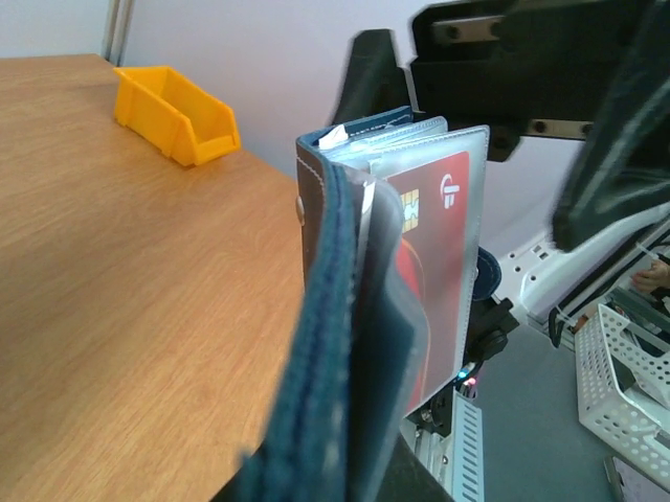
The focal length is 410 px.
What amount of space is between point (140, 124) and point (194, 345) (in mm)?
391

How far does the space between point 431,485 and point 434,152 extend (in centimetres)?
7.7

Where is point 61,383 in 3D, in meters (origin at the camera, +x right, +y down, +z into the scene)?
(-0.220, 0.110, 0.330)

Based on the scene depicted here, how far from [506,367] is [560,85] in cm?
57.1

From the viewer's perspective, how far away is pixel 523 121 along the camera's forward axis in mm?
179

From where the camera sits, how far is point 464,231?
121mm

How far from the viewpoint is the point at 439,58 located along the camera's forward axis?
0.607 feet

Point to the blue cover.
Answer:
(330, 346)

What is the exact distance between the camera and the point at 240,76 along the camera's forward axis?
754 mm

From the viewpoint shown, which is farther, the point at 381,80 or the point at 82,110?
the point at 82,110

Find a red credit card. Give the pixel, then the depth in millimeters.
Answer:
(445, 241), 117 millimeters

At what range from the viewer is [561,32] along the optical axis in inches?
5.70

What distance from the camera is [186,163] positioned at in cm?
62.5

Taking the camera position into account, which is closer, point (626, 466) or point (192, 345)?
point (192, 345)

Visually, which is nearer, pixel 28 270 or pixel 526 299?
pixel 28 270

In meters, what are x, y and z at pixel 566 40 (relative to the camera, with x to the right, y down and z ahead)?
(0.084, -0.074, 0.145)

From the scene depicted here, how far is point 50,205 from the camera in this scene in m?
0.46

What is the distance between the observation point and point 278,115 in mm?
766

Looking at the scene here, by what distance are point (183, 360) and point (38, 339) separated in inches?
4.80
